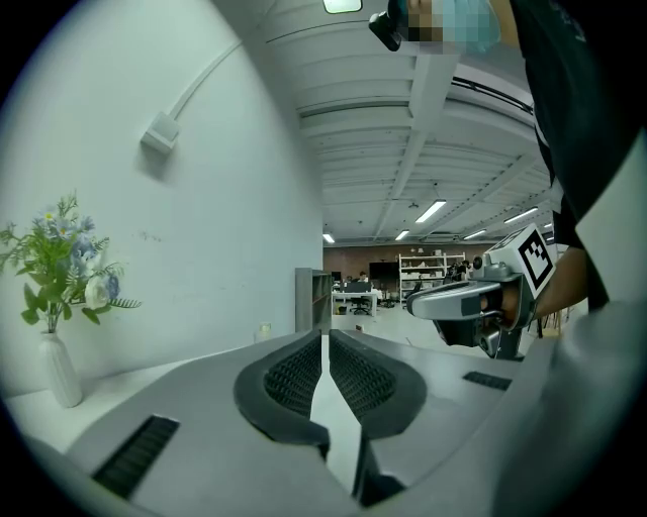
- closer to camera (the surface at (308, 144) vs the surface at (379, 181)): The surface at (308, 144).
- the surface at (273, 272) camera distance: 0.88 m.
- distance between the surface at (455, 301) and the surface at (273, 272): 0.87 m.
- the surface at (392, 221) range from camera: 4.49 m.
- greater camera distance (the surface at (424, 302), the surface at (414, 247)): The surface at (414, 247).
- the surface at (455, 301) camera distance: 0.13 m.
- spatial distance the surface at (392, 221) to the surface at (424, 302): 4.95 m.
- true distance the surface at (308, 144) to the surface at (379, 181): 1.58 m.
